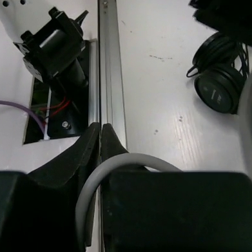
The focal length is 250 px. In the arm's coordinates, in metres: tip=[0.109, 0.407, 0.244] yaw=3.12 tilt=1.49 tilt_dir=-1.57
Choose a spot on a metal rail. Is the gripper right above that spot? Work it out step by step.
Metal rail: at (111, 59)
Where the gripper would land: (145, 207)
Gap right in the image ≈ -0.044 m
Gap up in the image ≈ 0.259 m
Image right, in the arm's axes = (cos(yaw), sin(yaw)) = (cos(3.12), sin(3.12)) = (-1.000, 0.022)
Image up, in the arm's axes = (-sin(yaw), cos(yaw)) = (-0.022, -1.000)
Move = gap right * image right + gap up * image up = -0.044 * (-1.000, 0.022) + 0.259 * (-0.022, -1.000) = (0.038, -0.260) m
Target = tip + move = (0.109, 0.407) + (0.038, -0.260) = (0.147, 0.147) m
Length of the move = sqrt(0.038^2 + (-0.260)^2) = 0.263 m
Lined up (within 0.02 m)? 0.263 >= 0.02, so no
